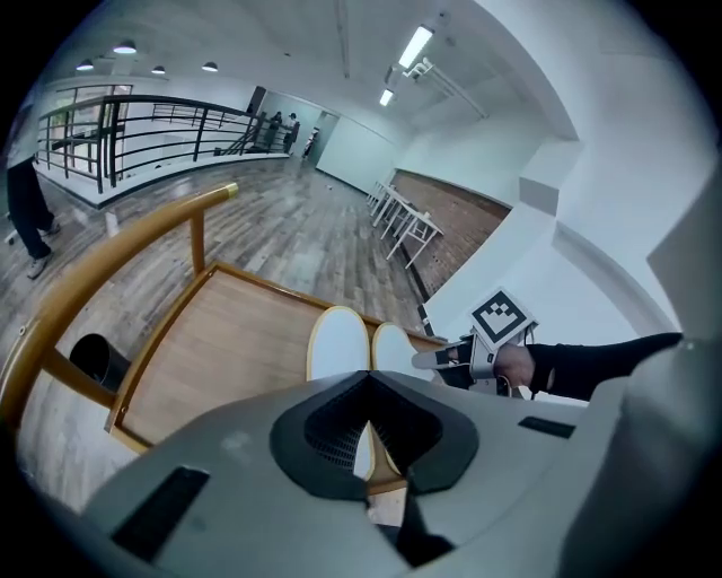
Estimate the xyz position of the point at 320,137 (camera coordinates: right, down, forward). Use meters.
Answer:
(-1.384, -4.807, 4.289)

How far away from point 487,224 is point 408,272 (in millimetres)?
1234

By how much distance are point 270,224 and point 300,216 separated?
564mm

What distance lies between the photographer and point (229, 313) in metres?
0.220

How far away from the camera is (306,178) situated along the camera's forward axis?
12.121ft

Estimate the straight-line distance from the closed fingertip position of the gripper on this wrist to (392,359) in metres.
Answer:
0.221

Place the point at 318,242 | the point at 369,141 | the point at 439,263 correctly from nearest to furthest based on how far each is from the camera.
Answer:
the point at 318,242 < the point at 439,263 < the point at 369,141

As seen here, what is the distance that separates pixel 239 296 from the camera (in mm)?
248

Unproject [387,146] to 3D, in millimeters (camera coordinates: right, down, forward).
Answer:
(689, -4330, 4293)

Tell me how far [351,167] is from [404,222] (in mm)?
3048

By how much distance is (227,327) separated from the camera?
20.4 cm

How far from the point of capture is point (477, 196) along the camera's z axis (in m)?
1.768

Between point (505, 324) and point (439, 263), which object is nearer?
point (505, 324)

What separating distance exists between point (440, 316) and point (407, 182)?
385.4cm

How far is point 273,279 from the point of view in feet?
3.776

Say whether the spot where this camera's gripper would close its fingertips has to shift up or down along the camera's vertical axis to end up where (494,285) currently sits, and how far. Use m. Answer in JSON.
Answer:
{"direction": "up", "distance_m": 0.083}

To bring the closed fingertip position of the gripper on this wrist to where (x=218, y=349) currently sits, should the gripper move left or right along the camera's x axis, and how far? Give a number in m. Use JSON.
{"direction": "left", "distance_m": 0.200}

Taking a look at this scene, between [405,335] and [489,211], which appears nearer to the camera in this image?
[405,335]

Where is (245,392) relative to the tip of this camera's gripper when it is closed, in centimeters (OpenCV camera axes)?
(-15.2, 7.2, 5.4)

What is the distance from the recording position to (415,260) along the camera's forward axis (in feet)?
8.471

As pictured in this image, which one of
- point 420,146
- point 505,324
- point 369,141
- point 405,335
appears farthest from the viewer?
point 369,141

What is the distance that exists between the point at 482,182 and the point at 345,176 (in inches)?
175.04

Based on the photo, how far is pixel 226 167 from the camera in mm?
2079

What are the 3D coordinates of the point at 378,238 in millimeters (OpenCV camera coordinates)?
(239, -872, 2901)

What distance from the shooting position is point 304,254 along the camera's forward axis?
1541 mm

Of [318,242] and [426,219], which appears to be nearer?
[318,242]

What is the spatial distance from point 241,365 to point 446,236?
2.450 metres
